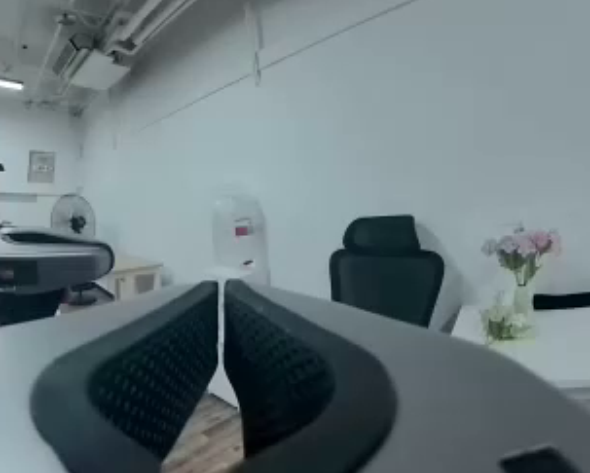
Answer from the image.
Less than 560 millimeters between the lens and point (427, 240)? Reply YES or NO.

NO

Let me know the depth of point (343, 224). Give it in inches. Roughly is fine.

62 inches

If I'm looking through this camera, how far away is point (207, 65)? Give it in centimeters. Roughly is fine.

207 centimeters

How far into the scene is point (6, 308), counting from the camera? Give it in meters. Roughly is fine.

0.16 meters

